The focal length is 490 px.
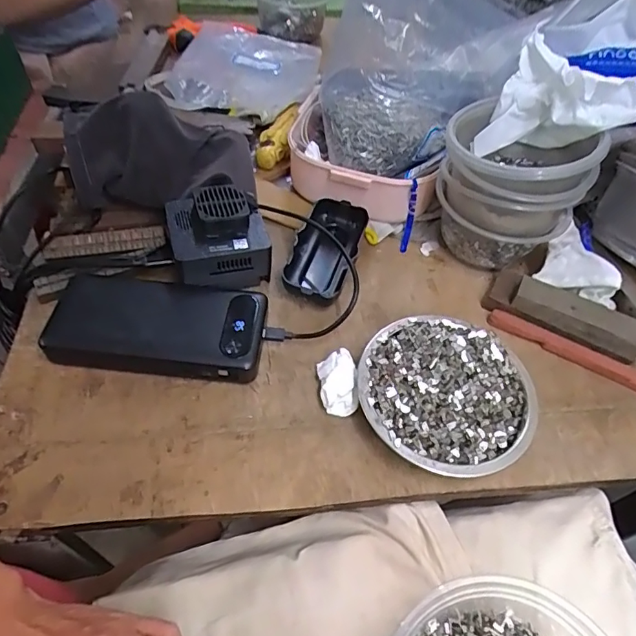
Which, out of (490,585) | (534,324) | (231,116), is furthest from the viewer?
(231,116)

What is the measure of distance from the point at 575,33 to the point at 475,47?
16.1 centimetres

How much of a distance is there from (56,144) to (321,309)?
332 millimetres

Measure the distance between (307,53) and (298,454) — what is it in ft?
1.794

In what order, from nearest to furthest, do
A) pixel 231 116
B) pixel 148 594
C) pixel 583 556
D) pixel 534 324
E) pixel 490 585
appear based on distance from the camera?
pixel 490 585
pixel 148 594
pixel 583 556
pixel 534 324
pixel 231 116

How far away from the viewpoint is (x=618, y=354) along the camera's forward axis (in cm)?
38.9

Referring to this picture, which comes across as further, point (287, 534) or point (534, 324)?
point (534, 324)

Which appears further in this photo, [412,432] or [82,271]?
[82,271]

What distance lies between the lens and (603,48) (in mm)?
417

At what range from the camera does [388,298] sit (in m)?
0.425

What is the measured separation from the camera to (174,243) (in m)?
0.387

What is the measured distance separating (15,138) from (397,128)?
0.466 meters

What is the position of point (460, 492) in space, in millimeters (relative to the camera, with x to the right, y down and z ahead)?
(95, 117, 327)

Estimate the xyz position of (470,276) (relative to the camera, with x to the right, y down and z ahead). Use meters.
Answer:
(0.138, -0.037, 0.442)

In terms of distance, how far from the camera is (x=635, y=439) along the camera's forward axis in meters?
0.357

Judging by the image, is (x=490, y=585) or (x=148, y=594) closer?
(x=490, y=585)

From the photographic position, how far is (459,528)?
347mm

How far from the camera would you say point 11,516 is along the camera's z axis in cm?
29.8

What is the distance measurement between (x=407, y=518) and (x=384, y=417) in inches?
2.96

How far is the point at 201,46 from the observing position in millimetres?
598

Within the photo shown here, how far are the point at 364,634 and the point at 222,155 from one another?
1.259 ft

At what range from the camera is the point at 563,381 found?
0.383 metres

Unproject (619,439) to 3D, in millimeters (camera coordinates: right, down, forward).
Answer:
(220, 88, 357)
